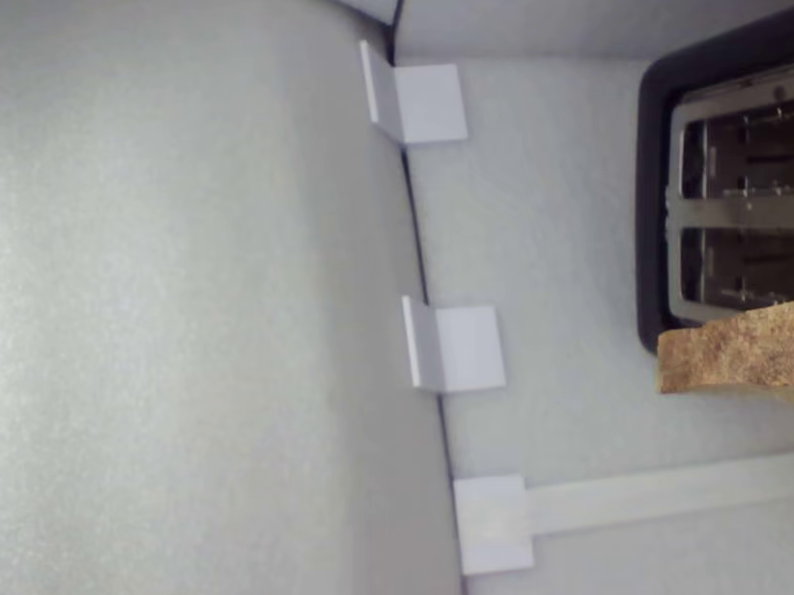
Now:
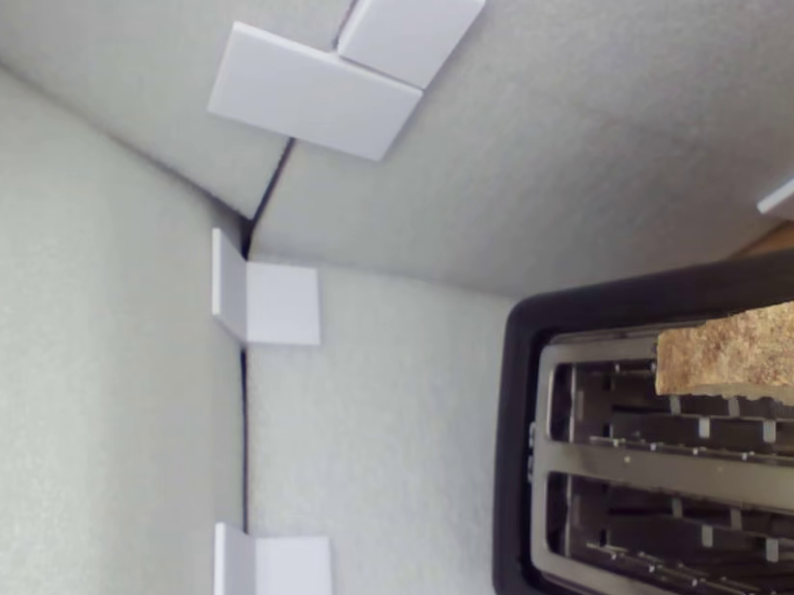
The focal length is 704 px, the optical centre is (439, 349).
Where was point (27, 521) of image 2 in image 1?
[270, 298]
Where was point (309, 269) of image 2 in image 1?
[450, 66]
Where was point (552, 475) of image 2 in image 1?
[685, 231]
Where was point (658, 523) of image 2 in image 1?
[793, 265]
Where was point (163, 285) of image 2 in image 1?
[328, 103]
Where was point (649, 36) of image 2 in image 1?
out of view
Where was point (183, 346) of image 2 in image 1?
[352, 155]
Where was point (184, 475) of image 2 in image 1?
[370, 261]
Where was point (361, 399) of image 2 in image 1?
[510, 184]
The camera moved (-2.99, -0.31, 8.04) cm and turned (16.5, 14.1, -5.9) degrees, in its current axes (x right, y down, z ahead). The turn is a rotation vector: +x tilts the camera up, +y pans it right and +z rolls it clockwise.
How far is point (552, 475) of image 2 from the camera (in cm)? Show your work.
Match in image 1: (685, 231)
Lens distortion: small
Corrected for the turn = (685, 231) rotated by (-16.5, -14.1, 5.9) degrees = (501, 453)
Disparity in x = 501 - 552 = -51 px
Pixels from centre = 501 - 439 = 62 px
Depth = (focal length × move right - pixels from centre × move ahead) / disparity = (704 × (-2.99) - 62 × 8.04) / (-51) = (-2104.96 - 498.48) / (-51) = -2603.44 / (-51) = 51.0 cm
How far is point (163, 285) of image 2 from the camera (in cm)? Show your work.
Match in image 1: (328, 103)
Lens distortion: small
Corrected for the turn = (328, 103) rotated by (-16.5, -14.1, 5.9) degrees = (168, 288)
Disparity in x = 168 - 163 = 5 px, too small to triangulate
Estimated depth ≈ 48.9 cm
